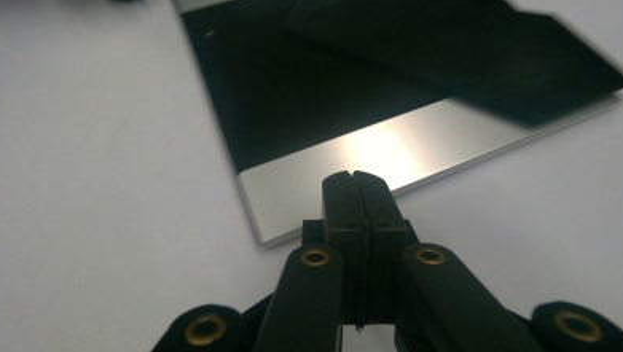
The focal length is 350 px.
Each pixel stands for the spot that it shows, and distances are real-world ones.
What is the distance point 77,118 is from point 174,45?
0.181ft

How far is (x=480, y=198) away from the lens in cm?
12.5

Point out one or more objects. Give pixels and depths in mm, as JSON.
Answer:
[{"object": "dark sheet", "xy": [461, 48], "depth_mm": 160}]

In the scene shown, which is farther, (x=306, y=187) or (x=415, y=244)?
(x=306, y=187)

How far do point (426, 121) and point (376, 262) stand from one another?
0.083 metres

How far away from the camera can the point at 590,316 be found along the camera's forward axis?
0.054 meters

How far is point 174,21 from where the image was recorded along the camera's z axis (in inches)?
6.99

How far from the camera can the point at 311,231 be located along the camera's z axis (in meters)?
0.085

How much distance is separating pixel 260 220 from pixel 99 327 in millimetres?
58

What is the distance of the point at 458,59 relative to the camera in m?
0.157

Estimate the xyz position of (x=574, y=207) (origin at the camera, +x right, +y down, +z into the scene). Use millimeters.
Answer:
(96, 12, 122)

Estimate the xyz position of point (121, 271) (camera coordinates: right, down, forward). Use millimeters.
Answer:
(-62, 32, 115)

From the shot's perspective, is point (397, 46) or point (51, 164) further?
point (397, 46)

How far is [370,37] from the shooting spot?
6.42 inches

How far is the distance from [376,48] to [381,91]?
0.028 meters

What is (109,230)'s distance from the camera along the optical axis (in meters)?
0.122

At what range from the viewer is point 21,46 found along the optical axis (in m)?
0.170

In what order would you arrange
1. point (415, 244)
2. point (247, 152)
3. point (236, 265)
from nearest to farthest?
point (415, 244) < point (236, 265) < point (247, 152)
